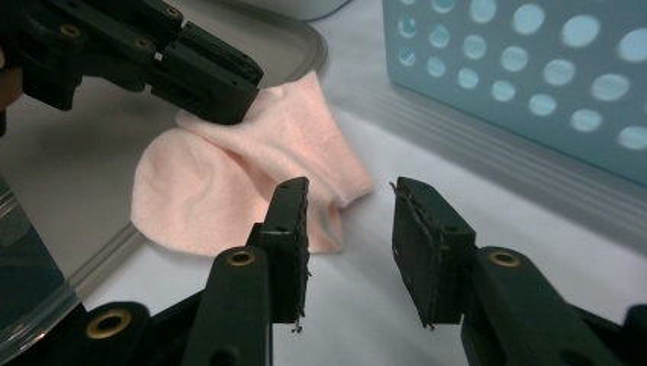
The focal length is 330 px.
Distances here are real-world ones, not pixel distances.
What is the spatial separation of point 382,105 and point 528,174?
0.073m

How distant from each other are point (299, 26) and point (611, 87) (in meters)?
0.167

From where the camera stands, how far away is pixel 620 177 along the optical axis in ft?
0.413

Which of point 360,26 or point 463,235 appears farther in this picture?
point 360,26

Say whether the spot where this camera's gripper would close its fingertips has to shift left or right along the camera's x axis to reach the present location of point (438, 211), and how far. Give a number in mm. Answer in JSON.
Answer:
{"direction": "right", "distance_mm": 18}

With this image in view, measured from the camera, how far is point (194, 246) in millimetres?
137

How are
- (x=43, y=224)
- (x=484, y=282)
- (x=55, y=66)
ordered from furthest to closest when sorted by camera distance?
(x=43, y=224) → (x=55, y=66) → (x=484, y=282)

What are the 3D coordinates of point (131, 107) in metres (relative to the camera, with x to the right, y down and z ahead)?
(-0.117, -0.046, 0.203)

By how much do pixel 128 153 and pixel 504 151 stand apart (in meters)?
0.188

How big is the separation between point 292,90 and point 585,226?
0.130 m

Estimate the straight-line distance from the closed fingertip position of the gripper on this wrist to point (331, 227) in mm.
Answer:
23

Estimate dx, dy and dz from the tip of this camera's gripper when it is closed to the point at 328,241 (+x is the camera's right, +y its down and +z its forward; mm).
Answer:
(-6, 16, 17)

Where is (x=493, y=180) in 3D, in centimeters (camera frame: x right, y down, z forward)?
(7.0, -0.1, 13.6)

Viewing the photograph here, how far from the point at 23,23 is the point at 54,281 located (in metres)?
0.104

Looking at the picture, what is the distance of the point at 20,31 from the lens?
0.343ft

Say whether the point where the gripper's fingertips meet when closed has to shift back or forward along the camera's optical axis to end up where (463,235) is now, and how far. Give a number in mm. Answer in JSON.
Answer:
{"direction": "back", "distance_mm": 44}

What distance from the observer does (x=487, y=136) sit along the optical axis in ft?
0.485

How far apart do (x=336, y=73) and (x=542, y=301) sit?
0.158 meters

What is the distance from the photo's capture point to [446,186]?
0.453 ft

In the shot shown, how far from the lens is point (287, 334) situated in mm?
116

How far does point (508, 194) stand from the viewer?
0.131 metres

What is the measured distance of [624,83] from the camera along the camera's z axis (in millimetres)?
101

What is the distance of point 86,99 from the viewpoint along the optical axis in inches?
8.49

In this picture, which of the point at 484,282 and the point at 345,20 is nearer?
the point at 484,282

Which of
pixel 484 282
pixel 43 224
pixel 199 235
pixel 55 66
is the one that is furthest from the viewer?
pixel 43 224

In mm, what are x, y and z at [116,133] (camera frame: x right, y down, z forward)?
(-119, -29, 191)

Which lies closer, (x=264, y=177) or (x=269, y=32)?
(x=264, y=177)
